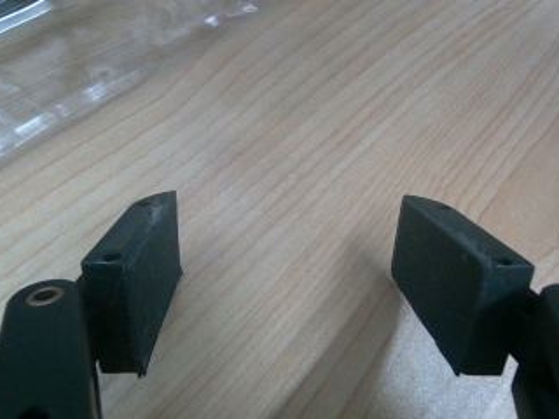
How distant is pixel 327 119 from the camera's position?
13.9 centimetres

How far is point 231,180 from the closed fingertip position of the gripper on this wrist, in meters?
0.025

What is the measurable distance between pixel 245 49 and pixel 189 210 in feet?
0.251

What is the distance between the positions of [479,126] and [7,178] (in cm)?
16.4

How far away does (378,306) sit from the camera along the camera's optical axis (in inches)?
4.21

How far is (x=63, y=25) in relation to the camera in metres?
0.150

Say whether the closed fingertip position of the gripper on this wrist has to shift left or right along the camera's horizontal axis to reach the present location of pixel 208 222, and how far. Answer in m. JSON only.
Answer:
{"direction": "left", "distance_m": 0.023}

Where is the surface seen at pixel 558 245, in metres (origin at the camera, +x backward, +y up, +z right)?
(-0.123, -0.011, 0.086)

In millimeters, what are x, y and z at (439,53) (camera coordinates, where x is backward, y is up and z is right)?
(-163, 65, 66)

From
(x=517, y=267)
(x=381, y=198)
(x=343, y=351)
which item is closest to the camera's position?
(x=517, y=267)

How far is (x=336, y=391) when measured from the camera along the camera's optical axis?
9.5 cm

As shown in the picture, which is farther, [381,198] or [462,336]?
[381,198]

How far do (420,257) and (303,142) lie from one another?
0.062 metres

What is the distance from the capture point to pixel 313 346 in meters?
0.100

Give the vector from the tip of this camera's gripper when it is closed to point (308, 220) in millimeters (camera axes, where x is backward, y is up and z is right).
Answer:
(-4, 4, 7)

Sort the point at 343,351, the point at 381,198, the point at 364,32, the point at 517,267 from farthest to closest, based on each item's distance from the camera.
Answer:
the point at 364,32
the point at 381,198
the point at 343,351
the point at 517,267

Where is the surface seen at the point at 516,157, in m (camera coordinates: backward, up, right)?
(-0.139, 0.018, 0.083)

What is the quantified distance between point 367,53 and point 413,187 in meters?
0.066

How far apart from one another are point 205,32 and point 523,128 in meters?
0.129

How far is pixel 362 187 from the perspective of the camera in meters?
0.126

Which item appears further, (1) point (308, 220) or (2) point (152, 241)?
(1) point (308, 220)

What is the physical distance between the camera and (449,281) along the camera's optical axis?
0.076 metres

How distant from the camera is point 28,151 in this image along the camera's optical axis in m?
0.119

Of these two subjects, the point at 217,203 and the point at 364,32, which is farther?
the point at 364,32

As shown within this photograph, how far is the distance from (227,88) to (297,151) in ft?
0.124

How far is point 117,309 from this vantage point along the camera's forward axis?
2.51 inches

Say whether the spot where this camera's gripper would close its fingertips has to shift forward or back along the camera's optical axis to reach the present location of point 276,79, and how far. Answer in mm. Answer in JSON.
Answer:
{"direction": "forward", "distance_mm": 32}
